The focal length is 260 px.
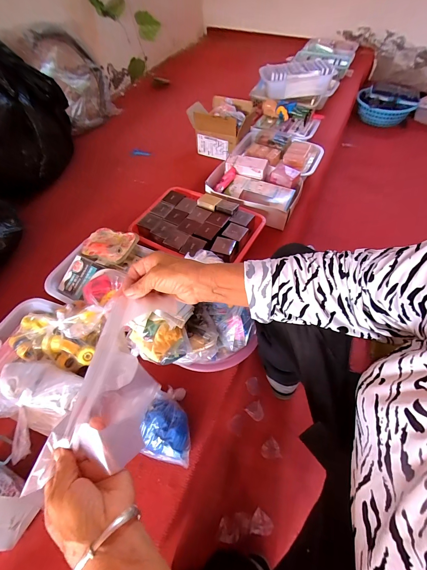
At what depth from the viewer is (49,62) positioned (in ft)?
3.797

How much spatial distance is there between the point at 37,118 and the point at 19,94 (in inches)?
2.85

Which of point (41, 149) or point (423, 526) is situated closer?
point (423, 526)

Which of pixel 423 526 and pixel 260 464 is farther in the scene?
pixel 260 464

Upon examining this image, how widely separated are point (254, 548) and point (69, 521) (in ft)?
1.689

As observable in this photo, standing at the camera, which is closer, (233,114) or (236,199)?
(236,199)

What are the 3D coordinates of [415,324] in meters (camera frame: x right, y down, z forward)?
(0.201, 0.040, 0.263)

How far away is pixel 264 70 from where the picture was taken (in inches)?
42.80

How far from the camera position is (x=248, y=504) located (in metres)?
0.585

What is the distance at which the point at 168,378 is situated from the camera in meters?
0.545

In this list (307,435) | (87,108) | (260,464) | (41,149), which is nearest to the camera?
(307,435)

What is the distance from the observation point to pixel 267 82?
1131 mm

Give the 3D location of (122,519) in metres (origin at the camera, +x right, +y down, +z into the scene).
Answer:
(-0.082, 0.210, 0.237)

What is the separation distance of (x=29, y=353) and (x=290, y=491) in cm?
63.1

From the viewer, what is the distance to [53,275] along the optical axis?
67.2cm

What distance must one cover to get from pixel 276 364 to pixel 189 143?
0.891 meters

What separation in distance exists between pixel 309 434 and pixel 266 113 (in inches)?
45.25

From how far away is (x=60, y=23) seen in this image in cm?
124.9

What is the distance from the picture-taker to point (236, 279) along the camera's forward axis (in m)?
0.335

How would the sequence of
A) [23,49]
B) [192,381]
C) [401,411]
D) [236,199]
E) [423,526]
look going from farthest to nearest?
[23,49], [236,199], [192,381], [401,411], [423,526]

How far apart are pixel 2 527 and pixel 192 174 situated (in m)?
1.126

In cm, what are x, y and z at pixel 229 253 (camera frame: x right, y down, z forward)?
(3.9, -7.8, 65.2)

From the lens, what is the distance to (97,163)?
1071 millimetres
